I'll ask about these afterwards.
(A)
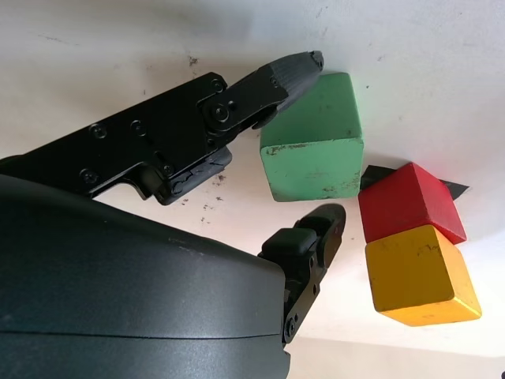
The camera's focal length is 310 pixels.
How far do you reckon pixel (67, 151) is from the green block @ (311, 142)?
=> 9.8 cm.
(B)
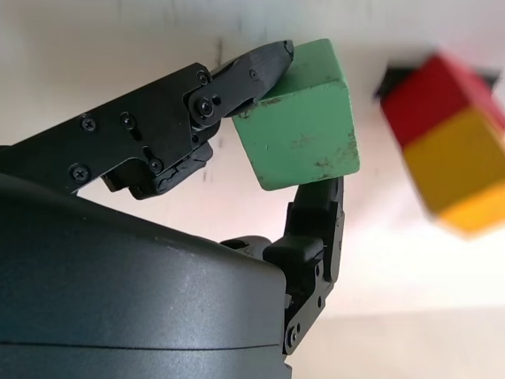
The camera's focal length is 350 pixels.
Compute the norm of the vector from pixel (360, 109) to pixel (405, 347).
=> 68.3 cm.
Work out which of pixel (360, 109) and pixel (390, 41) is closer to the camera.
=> Pixel (390, 41).
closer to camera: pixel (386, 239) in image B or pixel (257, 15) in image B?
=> Pixel (257, 15) in image B.
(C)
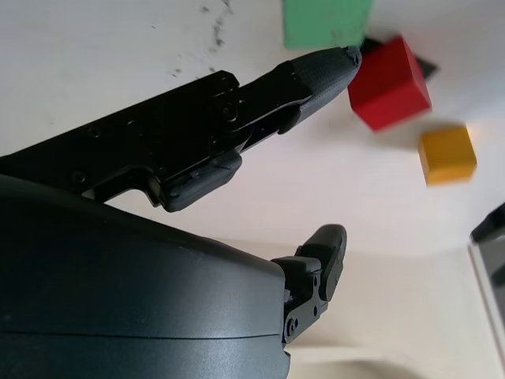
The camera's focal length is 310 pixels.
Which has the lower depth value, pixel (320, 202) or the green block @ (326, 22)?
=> The green block @ (326, 22).
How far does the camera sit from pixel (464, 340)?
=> 92.0 cm.
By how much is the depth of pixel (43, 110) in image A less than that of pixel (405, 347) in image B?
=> 54.7 cm.
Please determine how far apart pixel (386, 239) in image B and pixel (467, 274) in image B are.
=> 25.7 cm.
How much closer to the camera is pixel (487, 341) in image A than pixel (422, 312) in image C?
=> 25.0 cm.
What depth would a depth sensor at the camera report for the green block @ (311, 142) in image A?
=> 14.1 cm.
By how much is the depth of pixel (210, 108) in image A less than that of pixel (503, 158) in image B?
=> 7.0 cm.
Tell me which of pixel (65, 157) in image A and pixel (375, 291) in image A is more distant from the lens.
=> Pixel (375, 291) in image A.
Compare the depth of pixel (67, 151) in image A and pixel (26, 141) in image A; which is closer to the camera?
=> Pixel (67, 151) in image A.
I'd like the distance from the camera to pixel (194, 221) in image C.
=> 62.5 cm.
